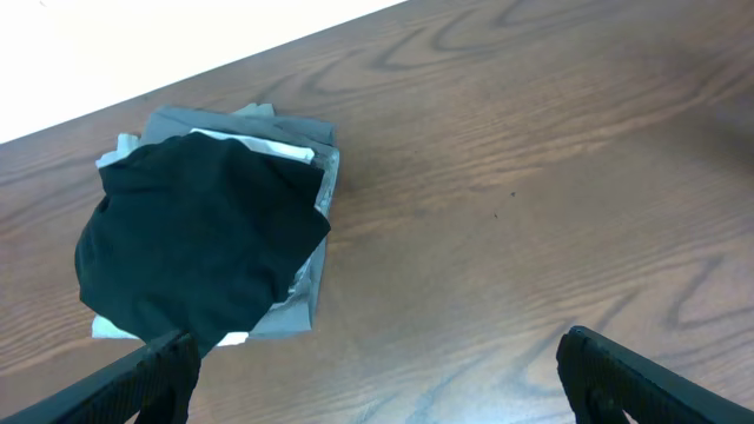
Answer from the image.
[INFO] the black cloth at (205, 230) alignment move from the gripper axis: left by 15 cm, then down by 8 cm
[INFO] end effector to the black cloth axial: 21 cm
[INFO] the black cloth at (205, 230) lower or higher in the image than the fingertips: higher
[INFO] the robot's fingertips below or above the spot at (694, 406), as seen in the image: above
